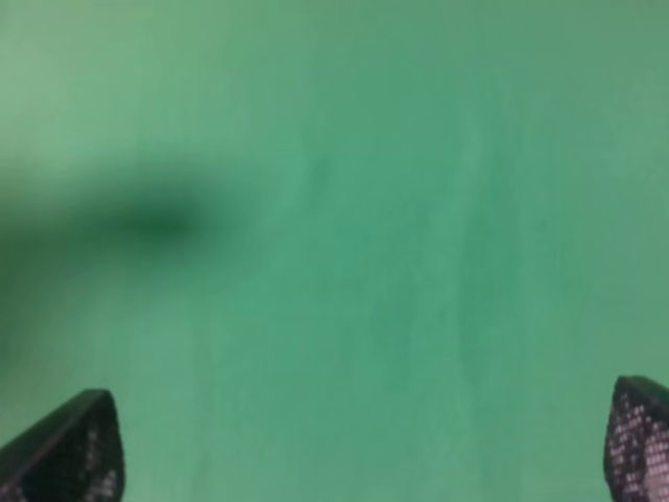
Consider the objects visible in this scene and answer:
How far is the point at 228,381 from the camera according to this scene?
1.064ft

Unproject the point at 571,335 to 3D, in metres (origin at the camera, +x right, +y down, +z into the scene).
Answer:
(0.119, 0.040, 0.316)

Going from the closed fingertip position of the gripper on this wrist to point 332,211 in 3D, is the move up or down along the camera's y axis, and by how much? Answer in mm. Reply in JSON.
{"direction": "up", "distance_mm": 56}

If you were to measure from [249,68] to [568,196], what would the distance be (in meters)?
0.216

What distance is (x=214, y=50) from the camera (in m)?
0.427

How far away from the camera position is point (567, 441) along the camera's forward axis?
29.5 centimetres

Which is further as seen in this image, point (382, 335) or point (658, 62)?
point (658, 62)

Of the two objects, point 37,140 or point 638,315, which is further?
point 37,140

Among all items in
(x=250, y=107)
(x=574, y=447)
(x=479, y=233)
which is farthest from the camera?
(x=250, y=107)

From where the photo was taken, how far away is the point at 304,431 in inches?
12.17

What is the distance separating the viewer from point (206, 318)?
1.117 ft

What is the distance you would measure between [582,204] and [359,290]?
13.2 centimetres

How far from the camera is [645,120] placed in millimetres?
367

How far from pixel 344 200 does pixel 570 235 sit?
0.125 meters

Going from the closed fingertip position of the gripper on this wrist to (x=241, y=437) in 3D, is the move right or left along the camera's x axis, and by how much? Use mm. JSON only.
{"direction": "left", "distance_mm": 49}

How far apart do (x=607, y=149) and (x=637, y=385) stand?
0.929 ft

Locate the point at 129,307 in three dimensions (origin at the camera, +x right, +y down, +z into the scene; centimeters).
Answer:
(-11.2, 2.9, 34.8)

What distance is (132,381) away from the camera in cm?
33.0

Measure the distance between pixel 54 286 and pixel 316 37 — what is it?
0.228 meters

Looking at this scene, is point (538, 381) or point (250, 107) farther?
point (250, 107)

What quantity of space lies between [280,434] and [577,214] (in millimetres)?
196

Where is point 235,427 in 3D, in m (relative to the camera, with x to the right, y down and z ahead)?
(-0.048, 0.085, 0.313)

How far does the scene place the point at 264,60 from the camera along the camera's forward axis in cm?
41.9

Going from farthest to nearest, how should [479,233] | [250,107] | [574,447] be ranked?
[250,107]
[479,233]
[574,447]

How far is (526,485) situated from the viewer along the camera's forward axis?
0.288m

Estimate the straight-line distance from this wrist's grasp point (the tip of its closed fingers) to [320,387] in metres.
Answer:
0.201

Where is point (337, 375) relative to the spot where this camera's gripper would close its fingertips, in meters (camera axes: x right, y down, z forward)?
(-0.002, 0.031, 0.200)
